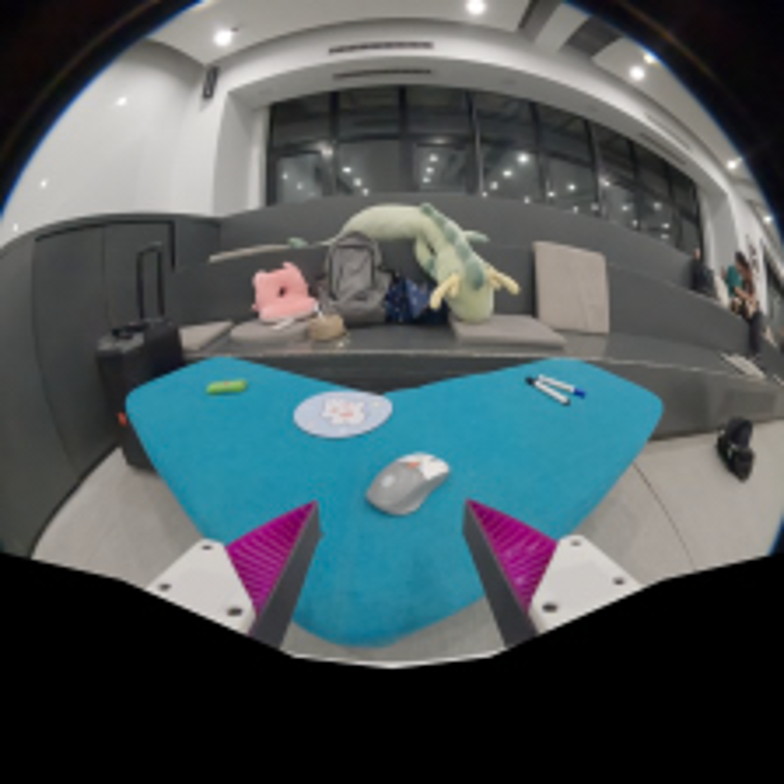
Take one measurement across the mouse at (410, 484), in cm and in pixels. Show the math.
Actual size ≈ 5.9 cm
Opposite edges: (392, 466), (424, 498)
Apparent size = √((424 − 392)² + (498 − 466)²) = 45 px
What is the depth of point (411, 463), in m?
0.402
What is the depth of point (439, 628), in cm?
53.7
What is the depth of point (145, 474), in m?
0.945
